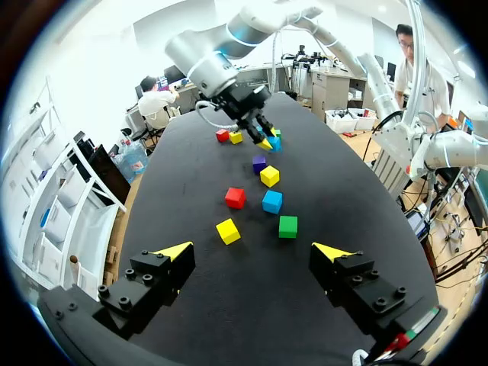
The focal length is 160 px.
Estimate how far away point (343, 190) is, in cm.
32.1
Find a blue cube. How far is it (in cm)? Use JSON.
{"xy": [273, 198], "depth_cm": 30.0}
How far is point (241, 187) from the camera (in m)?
0.369
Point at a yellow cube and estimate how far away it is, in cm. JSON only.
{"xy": [229, 234], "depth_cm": 26.2}
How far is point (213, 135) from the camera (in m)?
0.565
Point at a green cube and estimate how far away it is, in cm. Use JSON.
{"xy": [288, 223], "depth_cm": 26.2}
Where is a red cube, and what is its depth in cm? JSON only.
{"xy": [236, 196], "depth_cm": 31.6}
